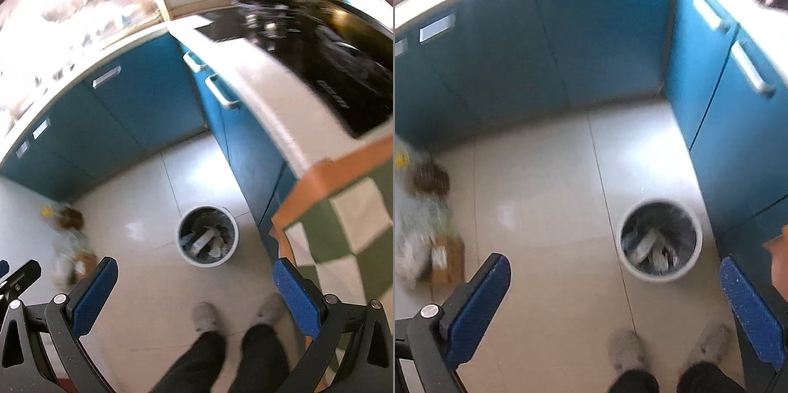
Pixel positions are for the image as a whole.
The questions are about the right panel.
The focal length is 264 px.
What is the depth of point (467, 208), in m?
1.070
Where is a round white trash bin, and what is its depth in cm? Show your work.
Pixel: (657, 241)
Edges: (619, 240), (700, 240)
Size in the image = 700 - 619 = 81 px
Actual size ≈ 24.0 cm
Depth = focal length * actual size / size in the image = 264 * 24.0 / 81 = 78.2 cm
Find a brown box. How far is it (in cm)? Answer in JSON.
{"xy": [452, 260], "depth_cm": 88.8}
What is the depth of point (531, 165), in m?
1.134
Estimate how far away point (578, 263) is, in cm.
96.9
